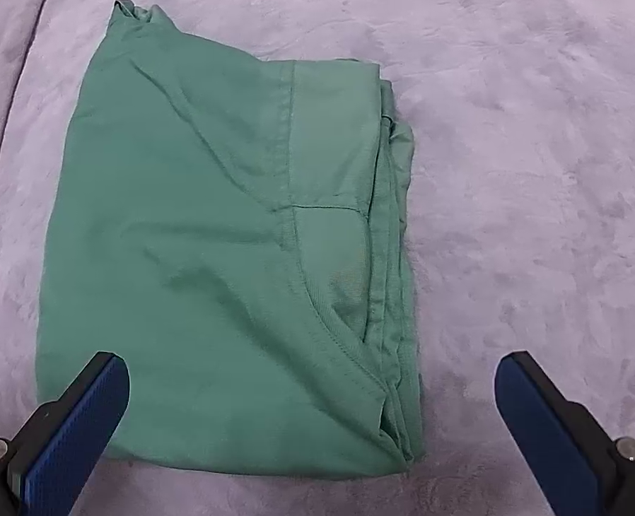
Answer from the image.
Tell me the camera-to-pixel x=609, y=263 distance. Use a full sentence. Along the camera's viewing axis, pixel x=609, y=263 is 26.0 cm out.
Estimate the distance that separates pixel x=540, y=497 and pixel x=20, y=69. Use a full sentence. The actual distance between pixel x=540, y=497 and pixel x=20, y=69 is close to 61.5 cm.
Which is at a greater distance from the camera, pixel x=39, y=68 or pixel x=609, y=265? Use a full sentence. Comparing pixel x=609, y=265 and pixel x=39, y=68, the more distant object is pixel x=39, y=68.
